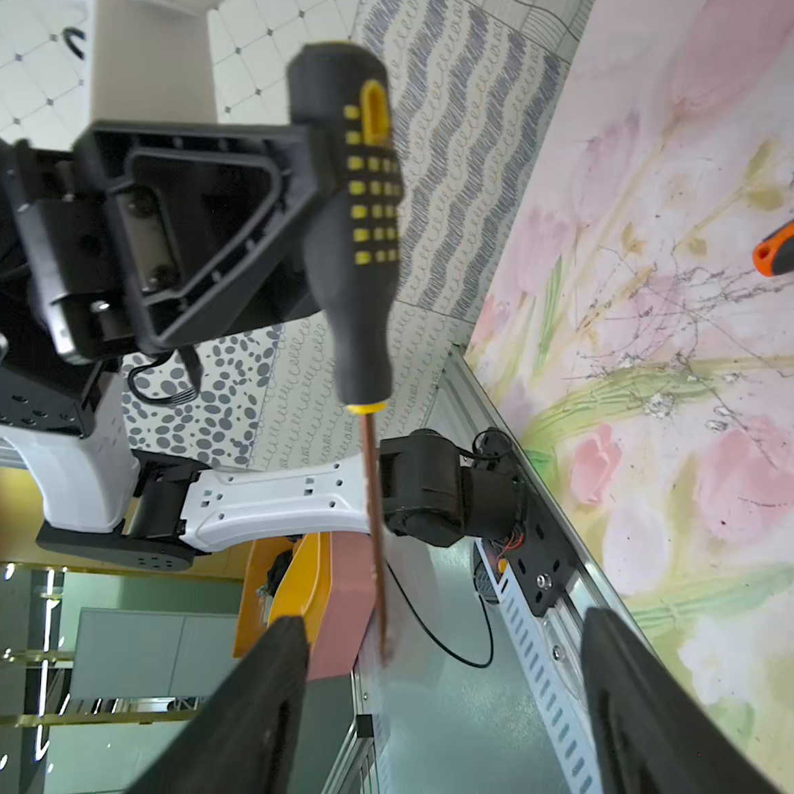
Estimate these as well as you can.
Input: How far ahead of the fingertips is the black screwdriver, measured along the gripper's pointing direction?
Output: 0.063 metres
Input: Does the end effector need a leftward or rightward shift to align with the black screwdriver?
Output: left
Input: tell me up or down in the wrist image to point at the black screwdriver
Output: up
